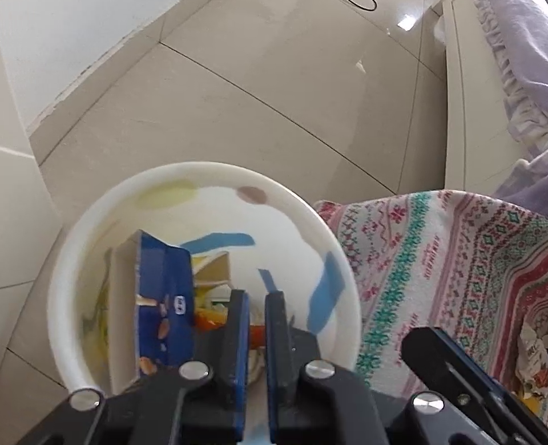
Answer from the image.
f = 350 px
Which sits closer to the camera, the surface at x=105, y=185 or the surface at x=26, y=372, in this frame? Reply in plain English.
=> The surface at x=26, y=372 sits closer.
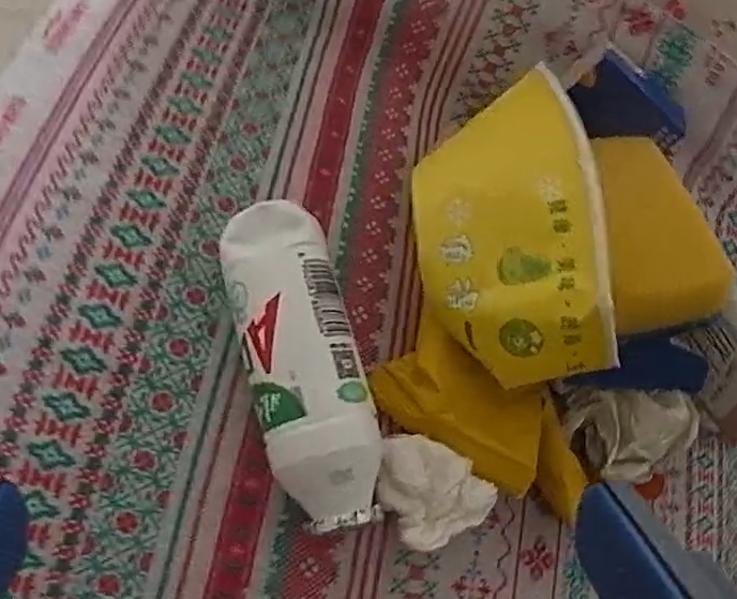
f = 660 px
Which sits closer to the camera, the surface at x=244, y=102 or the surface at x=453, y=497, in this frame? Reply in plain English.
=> The surface at x=453, y=497 sits closer.
